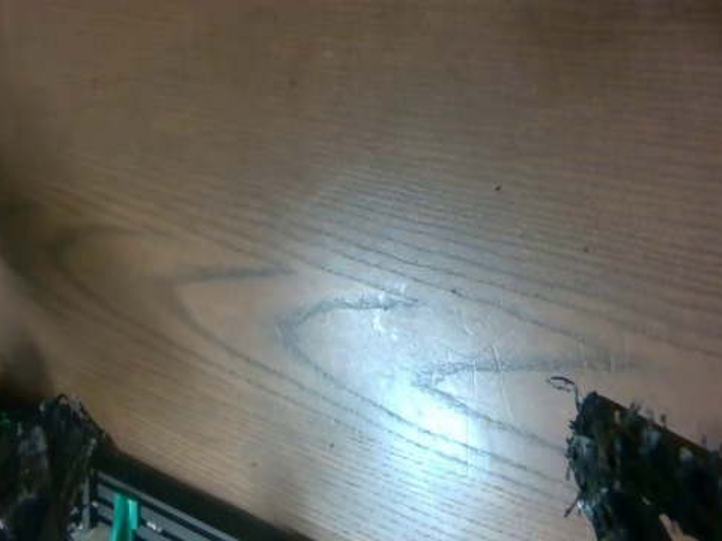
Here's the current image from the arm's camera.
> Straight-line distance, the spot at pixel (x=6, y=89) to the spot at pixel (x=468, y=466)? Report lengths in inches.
It's about 16.5 inches.
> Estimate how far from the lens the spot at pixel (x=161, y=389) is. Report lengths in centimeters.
Roughly 36.4 centimeters from the viewpoint.
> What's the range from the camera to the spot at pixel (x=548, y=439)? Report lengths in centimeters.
About 27.9 centimeters.
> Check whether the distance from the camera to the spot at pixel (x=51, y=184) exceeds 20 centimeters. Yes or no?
yes
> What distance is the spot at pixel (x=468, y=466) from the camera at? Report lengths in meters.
The camera is 0.298 meters from the spot at pixel (x=468, y=466).
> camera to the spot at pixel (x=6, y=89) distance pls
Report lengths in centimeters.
About 34.3 centimeters.
